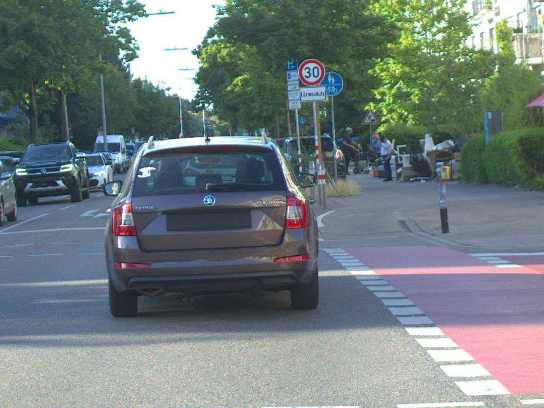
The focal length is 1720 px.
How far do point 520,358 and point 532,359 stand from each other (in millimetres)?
112

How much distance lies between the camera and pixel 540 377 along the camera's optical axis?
1021cm

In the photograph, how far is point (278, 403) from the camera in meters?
9.54

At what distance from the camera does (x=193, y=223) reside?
1292 centimetres

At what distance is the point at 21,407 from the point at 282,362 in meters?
2.10

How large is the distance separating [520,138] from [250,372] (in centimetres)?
2865

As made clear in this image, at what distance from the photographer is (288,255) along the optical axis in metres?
13.0

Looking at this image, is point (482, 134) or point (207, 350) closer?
point (207, 350)

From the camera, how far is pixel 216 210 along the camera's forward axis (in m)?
12.9

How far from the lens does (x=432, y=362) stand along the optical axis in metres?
11.1

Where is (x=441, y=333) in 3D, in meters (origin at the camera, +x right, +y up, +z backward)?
(1.24, -0.94, -12.59)

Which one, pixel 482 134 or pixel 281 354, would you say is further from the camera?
pixel 482 134

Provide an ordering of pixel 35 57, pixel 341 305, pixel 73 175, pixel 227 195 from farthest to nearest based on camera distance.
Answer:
pixel 35 57 → pixel 73 175 → pixel 341 305 → pixel 227 195

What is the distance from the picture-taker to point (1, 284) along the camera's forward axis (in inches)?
715

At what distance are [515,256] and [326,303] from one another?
686 centimetres

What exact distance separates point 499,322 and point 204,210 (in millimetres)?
2392

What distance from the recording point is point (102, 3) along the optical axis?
70.0m

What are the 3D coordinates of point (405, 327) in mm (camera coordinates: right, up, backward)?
(996, -921, -12926)

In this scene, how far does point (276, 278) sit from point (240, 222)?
1.63ft

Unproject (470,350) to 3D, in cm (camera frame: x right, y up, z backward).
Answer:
(132, -97, -1155)

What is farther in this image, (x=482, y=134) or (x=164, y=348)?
(x=482, y=134)

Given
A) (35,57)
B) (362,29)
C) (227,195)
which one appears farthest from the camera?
(35,57)

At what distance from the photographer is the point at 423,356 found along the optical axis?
445 inches
